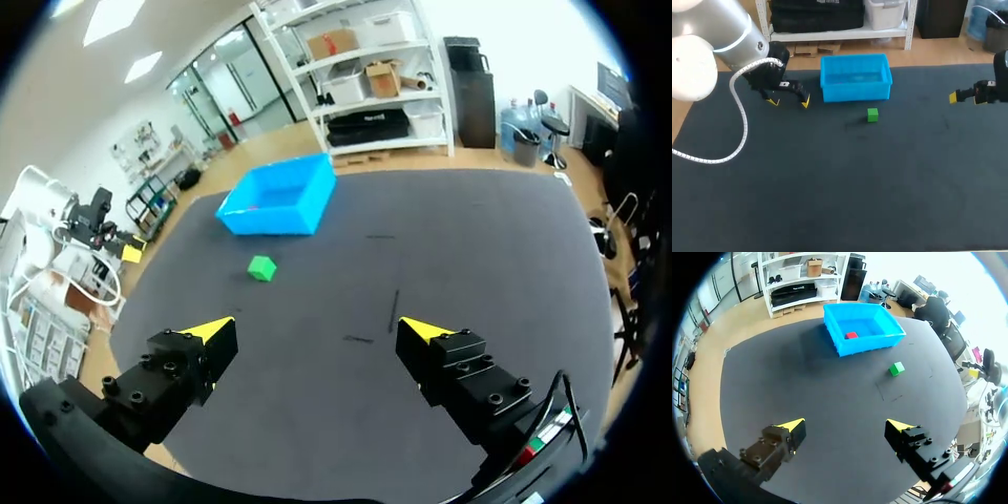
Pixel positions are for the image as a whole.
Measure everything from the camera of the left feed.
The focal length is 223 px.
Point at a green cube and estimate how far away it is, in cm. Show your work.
Position in the image: (261, 269)
Endpoints: (249, 262), (274, 274)
Size in pixels = √((274 − 249)² + (274 − 262)²) = 28 px
Physical size ≈ 4.7 cm
Distance from the camera = focal length × physical size / size in pixels = 223 × 4.7 / 28 = 37.4 cm
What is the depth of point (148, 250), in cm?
247.8
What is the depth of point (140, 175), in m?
3.15
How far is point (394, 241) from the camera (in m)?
0.33
